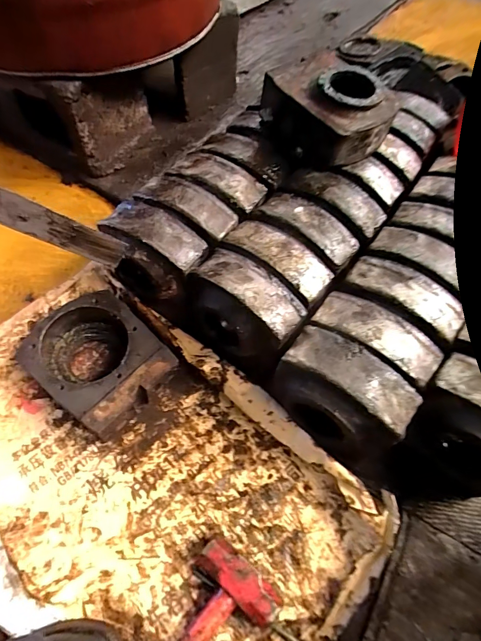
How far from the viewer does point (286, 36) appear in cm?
103.8

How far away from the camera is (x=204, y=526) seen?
19.63 inches

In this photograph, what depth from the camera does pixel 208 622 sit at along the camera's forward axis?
0.42m

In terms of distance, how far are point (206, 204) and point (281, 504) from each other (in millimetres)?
434

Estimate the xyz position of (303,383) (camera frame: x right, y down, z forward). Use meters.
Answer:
(0.076, 0.076, 0.451)

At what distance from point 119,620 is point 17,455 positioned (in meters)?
0.25

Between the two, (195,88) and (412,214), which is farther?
(195,88)

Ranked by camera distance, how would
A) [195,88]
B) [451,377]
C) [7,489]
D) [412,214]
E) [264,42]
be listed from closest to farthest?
[451,377], [7,489], [412,214], [195,88], [264,42]

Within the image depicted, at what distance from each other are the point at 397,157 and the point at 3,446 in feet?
2.40

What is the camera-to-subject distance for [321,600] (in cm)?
46.2

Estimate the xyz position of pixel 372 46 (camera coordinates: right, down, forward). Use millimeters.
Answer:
(318, -660, 905)

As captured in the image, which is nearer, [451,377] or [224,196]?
[451,377]

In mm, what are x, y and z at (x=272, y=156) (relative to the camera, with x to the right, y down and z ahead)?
(51, -263, 602)

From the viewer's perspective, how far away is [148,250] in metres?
0.51

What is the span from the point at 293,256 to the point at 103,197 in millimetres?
505

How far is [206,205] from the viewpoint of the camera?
1.799ft

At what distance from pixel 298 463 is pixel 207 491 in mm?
134

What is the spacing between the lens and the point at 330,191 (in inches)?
21.82

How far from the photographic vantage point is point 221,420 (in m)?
0.57

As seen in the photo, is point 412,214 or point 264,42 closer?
point 412,214

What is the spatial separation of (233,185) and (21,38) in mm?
439

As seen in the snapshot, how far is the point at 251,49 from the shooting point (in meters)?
1.02

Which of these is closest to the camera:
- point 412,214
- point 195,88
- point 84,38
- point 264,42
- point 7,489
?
point 7,489
